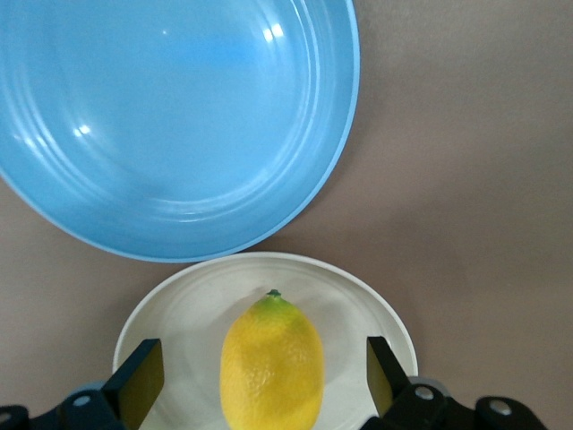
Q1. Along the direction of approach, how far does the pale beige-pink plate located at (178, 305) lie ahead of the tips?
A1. Still 5 centimeters.

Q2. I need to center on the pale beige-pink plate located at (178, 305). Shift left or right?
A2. Going by the photo, left.

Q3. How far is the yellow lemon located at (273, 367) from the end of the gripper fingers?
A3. About 2 centimeters from the yellow lemon located at (273, 367).

